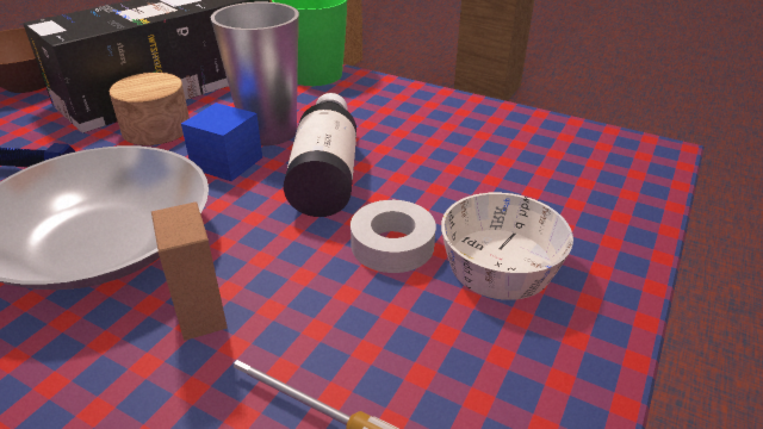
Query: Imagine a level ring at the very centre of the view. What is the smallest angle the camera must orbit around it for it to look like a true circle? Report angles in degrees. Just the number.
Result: 53
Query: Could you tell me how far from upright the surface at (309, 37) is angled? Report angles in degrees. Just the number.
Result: 6
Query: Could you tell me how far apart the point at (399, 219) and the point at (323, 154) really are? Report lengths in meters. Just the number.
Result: 0.075
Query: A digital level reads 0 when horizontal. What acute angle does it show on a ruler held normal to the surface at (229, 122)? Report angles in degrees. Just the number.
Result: 89
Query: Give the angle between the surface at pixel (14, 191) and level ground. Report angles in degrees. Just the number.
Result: 54
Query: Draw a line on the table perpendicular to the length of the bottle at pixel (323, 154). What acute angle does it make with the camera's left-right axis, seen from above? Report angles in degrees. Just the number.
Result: 0
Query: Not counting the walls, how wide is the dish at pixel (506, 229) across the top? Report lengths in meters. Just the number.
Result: 0.083
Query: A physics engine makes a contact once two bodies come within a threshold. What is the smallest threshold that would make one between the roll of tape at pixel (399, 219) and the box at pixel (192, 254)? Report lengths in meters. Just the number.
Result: 0.097
